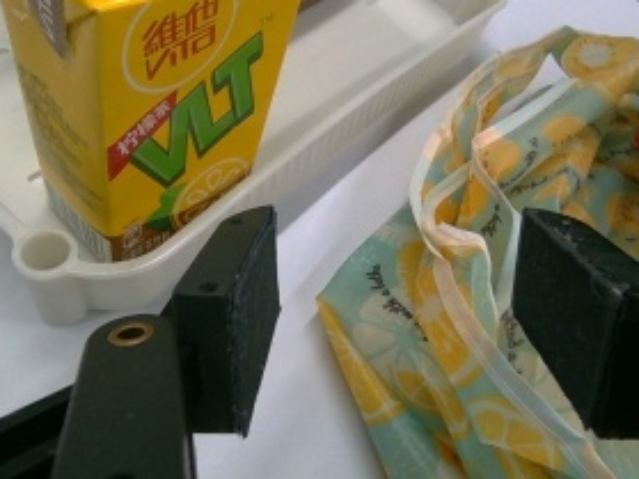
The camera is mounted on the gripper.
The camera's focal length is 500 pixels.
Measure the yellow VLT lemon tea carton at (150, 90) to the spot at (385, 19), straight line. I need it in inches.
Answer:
9.4in
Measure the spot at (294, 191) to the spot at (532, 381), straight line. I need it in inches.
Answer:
5.0in
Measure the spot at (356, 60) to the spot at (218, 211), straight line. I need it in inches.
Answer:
6.6in
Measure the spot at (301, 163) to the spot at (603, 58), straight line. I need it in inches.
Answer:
7.6in
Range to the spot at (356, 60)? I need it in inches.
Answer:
11.4in
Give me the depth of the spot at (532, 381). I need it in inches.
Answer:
6.1in
